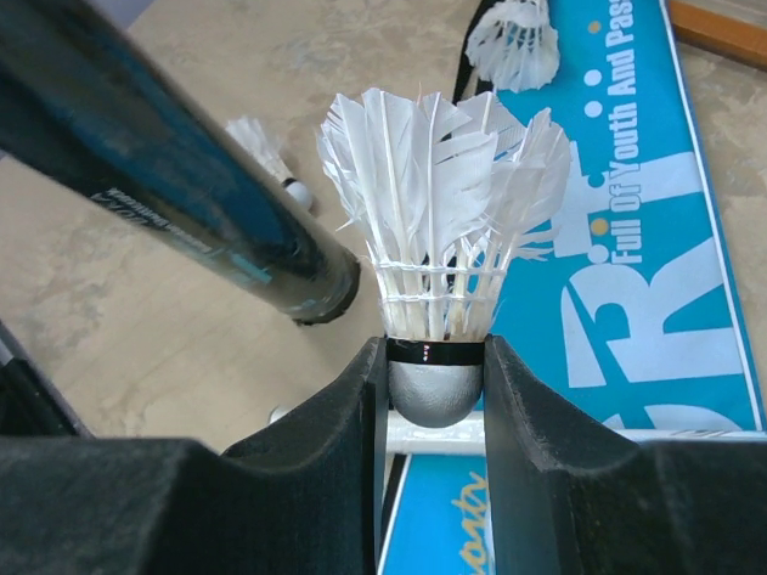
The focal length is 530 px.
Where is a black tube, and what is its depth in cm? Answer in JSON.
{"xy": [33, 73], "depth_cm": 16.8}
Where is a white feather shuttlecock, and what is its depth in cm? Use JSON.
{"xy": [513, 39], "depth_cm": 36.2}
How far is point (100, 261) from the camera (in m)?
0.47
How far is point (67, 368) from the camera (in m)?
0.44
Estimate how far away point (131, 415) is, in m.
0.41
